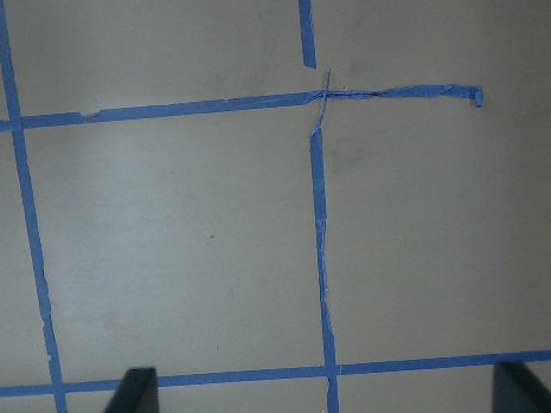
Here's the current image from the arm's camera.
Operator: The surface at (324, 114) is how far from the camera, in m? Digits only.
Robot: 0.439
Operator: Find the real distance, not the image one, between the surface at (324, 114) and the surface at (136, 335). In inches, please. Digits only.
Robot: 9.9
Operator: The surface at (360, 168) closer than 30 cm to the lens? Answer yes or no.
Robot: no
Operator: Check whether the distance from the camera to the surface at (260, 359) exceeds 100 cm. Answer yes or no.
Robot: no
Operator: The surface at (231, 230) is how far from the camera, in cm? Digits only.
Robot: 46.4
